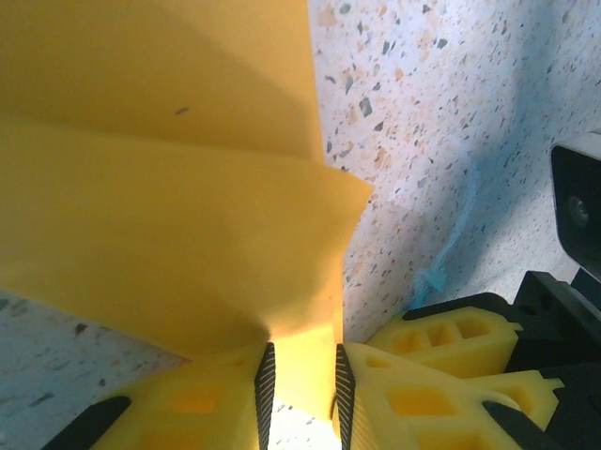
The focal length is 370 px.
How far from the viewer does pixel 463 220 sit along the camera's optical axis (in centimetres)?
14.6

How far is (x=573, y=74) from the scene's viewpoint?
0.510 feet

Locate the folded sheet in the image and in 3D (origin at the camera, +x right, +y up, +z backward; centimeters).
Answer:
[169, 187], at (-2.0, 0.6, -5.7)

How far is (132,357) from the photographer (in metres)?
0.070

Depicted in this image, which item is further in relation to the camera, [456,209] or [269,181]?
[456,209]

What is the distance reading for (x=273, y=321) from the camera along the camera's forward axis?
3.47 inches

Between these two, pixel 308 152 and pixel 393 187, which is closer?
pixel 308 152

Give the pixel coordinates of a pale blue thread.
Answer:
[434, 277]

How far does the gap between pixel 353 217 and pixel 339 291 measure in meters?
0.024

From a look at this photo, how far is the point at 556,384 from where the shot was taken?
101 millimetres

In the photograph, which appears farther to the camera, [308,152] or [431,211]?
[431,211]

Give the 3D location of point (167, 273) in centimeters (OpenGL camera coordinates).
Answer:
(-2.3, -0.8, -6.3)

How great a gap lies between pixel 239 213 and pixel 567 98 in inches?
6.83

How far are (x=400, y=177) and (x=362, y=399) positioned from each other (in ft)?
0.203

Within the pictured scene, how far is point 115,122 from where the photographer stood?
0.049 metres

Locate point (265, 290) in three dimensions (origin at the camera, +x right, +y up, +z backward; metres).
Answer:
(-0.008, -0.014, -0.080)

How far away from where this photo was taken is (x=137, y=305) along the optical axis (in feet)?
0.207

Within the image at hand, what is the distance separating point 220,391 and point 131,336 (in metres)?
0.019

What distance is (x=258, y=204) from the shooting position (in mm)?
70
